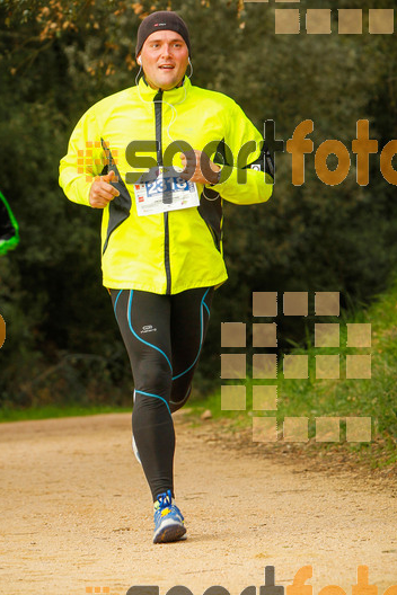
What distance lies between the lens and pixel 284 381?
21.9 meters

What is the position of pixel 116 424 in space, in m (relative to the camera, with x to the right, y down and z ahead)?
(-0.84, 1.30, 24.40)

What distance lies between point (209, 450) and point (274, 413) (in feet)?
5.68

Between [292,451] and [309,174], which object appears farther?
[309,174]

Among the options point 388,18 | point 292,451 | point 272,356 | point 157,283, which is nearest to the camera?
point 157,283

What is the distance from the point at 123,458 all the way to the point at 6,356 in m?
25.1

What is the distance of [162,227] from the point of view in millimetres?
11144

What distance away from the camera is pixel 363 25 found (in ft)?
126

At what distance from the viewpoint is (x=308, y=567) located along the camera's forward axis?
29.9ft

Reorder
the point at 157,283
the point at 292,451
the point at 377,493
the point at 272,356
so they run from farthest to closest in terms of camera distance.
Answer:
the point at 272,356 > the point at 292,451 > the point at 377,493 > the point at 157,283

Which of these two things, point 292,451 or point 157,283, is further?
point 292,451

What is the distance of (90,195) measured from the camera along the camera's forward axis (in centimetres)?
1106

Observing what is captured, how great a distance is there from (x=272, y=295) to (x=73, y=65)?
6962 millimetres

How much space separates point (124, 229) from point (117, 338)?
3802 cm

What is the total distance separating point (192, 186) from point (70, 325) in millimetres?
38332

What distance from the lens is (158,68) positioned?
1146 cm

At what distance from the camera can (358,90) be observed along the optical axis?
45.1 meters

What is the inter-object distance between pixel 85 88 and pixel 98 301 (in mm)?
5020

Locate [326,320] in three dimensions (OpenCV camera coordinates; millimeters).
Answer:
(2155, 389, 40152)

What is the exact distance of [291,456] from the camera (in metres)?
17.4

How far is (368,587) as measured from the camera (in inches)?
329

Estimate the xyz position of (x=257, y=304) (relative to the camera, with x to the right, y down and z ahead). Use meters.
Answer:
(1.16, 0.14, 46.68)

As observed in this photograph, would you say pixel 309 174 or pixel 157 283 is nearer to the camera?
pixel 157 283
